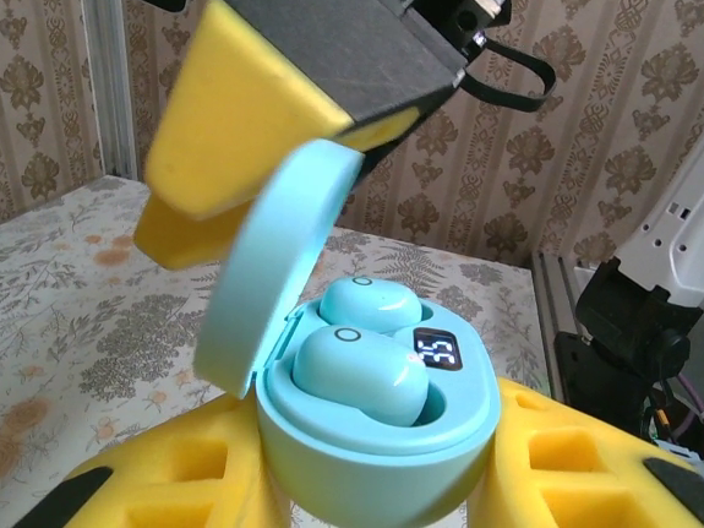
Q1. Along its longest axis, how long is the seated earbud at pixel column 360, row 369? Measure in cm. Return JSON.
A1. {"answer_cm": 2.0}

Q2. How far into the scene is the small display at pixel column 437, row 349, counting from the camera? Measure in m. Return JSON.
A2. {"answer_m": 0.087}

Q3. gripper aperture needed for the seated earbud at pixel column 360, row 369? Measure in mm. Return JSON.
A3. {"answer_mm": 12}

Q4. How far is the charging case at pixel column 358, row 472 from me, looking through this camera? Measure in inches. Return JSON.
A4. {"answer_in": 2.4}

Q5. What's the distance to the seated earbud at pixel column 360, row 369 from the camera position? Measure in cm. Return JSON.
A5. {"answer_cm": 6.8}

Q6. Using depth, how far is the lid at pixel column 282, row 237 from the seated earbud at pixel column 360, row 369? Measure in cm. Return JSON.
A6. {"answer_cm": 2.2}

